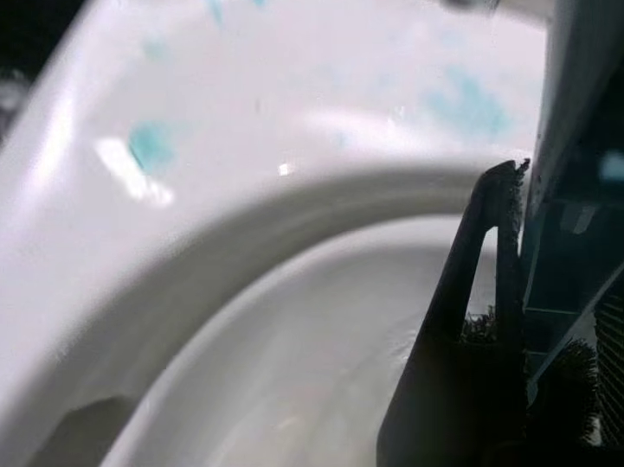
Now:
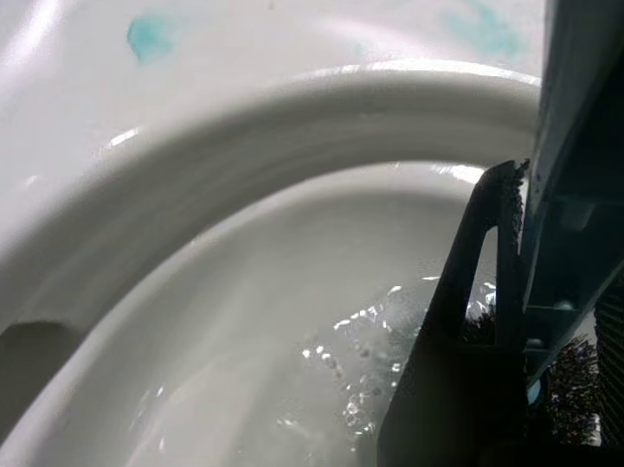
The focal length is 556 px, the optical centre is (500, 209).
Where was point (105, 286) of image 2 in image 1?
[149, 362]
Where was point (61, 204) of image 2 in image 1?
[90, 317]
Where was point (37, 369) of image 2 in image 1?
[102, 437]
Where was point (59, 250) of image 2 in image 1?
[97, 351]
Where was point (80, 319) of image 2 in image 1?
[132, 390]
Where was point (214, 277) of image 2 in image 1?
[249, 336]
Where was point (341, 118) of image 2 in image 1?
[339, 200]
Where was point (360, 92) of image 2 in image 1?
[350, 181]
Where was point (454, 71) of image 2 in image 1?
[440, 154]
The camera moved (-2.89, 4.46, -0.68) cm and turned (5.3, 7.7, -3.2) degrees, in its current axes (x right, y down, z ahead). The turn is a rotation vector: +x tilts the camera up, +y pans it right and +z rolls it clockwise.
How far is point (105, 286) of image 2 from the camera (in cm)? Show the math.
Match in image 1: (149, 362)
Lens distortion: too large to triangulate
Estimated depth ≈ 20.3 cm
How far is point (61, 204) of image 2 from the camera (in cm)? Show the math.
Match in image 1: (90, 317)
Lens distortion: too large to triangulate
Estimated depth ≈ 16.4 cm
